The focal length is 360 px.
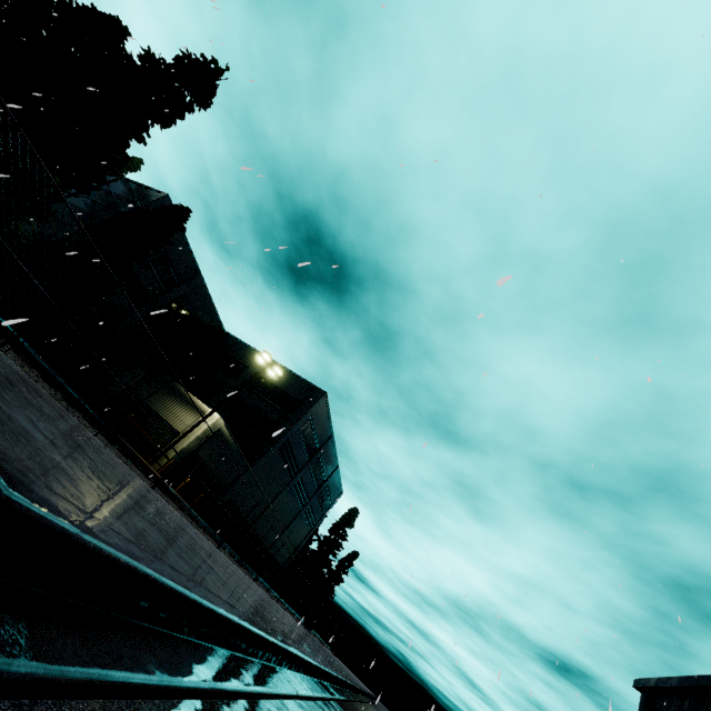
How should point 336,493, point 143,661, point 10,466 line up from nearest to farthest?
point 10,466 → point 143,661 → point 336,493

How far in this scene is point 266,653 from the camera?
3.86 m

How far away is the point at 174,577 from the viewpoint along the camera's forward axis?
2.22 meters

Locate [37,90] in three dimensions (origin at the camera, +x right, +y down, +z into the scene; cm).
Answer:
(-1165, -970, 1302)

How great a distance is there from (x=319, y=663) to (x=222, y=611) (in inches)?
228

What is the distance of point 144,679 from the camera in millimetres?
1498

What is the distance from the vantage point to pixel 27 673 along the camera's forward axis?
100cm

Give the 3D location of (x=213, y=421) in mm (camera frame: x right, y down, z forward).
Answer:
(-9612, 4486, 24125)

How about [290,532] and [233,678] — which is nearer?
[233,678]

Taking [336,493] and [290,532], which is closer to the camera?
[290,532]

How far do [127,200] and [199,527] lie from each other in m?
30.0

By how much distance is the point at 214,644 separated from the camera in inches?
109

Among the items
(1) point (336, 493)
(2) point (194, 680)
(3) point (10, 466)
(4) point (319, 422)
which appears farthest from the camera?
(1) point (336, 493)

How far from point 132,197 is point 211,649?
37837mm

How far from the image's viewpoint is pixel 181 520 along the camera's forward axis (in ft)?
27.1

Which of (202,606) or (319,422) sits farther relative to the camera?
(319,422)

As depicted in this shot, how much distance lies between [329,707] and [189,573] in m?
5.17

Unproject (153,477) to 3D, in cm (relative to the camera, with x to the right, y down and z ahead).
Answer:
(-611, 368, 1077)

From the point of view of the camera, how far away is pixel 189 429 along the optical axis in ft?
72.3

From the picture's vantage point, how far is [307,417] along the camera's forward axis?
34.4m

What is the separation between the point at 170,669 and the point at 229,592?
2922 mm

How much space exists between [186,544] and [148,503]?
835 millimetres

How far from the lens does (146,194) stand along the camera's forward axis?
31594mm
